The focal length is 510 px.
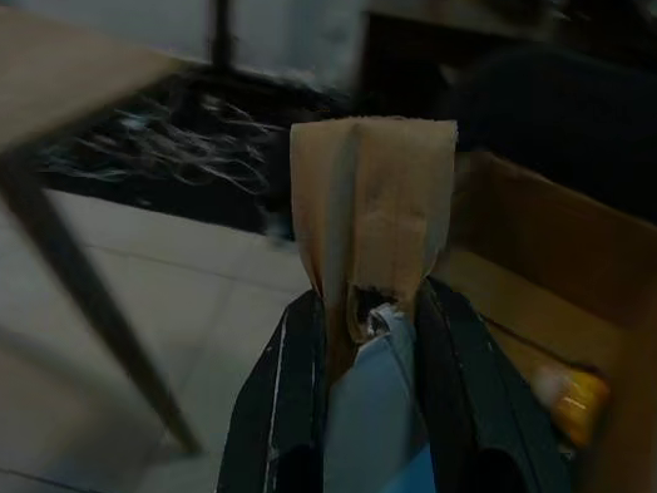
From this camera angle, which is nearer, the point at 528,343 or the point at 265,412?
the point at 265,412

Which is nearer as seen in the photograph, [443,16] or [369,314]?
[369,314]

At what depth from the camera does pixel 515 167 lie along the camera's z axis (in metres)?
0.706

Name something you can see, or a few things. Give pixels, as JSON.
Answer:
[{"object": "box", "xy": [562, 252]}]

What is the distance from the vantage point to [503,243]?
30.22 inches

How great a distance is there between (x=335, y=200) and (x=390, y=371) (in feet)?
0.112

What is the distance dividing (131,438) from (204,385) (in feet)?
0.502

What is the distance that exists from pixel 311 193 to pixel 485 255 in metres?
0.734

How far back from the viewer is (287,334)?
0.089 meters

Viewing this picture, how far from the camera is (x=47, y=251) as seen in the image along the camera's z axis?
0.531 m

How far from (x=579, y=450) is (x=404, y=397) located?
53.6cm

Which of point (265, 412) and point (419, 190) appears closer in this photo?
point (265, 412)

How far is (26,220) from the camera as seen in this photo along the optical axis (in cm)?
49.7

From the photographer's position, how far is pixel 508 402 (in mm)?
75

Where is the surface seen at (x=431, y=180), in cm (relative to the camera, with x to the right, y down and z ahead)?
(2.1, -1.3, 10.2)

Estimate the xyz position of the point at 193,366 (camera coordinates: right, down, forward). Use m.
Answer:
(-0.265, 0.236, 1.015)

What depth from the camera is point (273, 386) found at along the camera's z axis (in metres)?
0.078

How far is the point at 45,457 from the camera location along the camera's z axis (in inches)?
34.80
